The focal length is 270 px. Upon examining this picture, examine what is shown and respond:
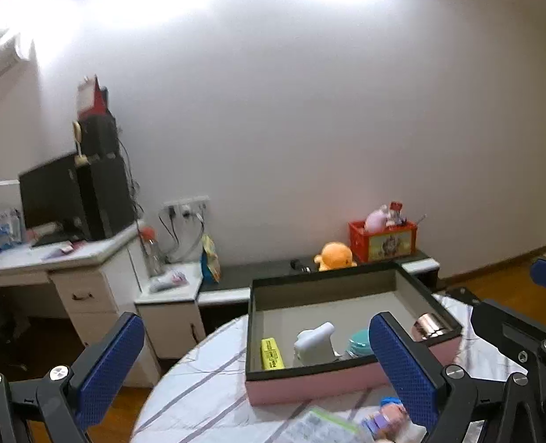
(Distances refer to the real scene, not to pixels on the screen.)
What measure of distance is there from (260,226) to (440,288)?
3.293ft

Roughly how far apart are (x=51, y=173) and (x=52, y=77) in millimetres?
687

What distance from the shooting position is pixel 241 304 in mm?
1134

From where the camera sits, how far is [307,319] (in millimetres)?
432

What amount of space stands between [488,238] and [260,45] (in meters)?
2.006

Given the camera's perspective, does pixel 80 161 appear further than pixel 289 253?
No

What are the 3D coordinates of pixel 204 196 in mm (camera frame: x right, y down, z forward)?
(-349, -132, 1373)

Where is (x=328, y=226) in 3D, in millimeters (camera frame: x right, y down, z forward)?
(302, 25, 1457)

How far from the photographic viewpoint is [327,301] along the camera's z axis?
476 mm

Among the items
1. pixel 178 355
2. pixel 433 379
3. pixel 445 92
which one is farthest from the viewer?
pixel 445 92

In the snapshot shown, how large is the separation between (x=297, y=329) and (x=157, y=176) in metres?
1.195

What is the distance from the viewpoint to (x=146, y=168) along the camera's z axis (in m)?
1.312

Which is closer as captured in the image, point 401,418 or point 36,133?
point 401,418

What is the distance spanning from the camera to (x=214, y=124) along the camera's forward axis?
1290 millimetres

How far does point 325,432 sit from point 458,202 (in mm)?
1793

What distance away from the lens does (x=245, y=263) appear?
57.95 inches

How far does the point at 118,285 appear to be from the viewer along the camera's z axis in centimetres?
97.3

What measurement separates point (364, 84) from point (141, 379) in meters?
1.887

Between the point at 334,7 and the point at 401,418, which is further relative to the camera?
the point at 334,7

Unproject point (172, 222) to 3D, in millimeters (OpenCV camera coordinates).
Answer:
(-529, 4, 1374)

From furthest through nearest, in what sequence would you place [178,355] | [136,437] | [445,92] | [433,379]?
[445,92] → [178,355] → [136,437] → [433,379]

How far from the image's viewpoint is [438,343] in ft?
0.860

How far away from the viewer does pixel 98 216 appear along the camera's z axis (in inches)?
40.05
